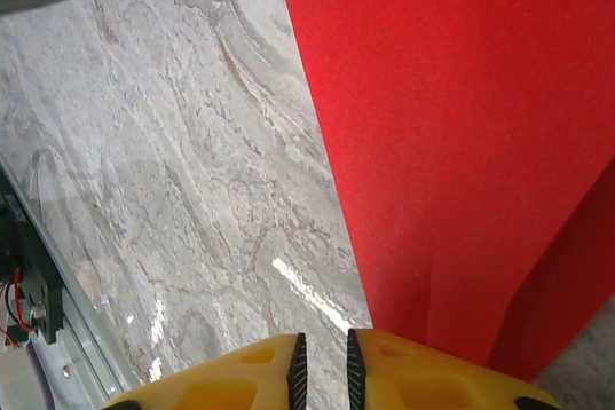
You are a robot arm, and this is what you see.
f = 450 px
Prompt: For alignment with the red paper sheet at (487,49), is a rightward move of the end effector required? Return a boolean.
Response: true

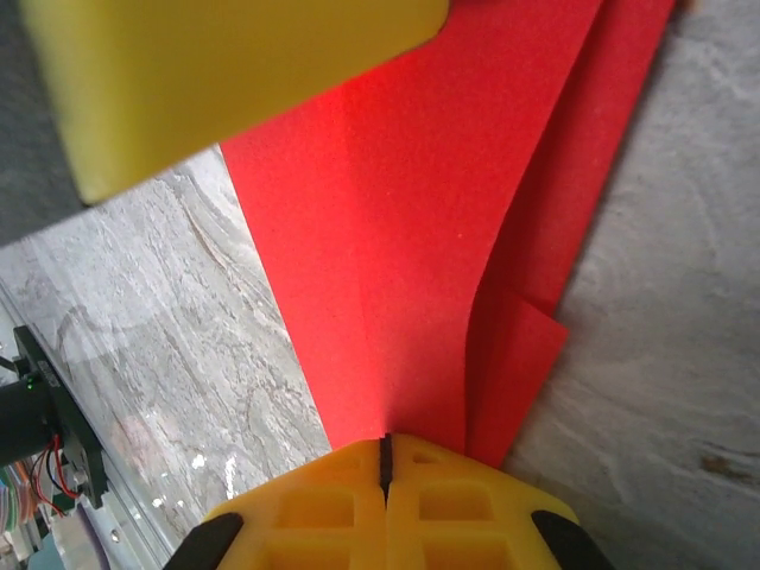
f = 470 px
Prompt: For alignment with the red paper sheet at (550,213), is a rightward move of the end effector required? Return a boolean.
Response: true

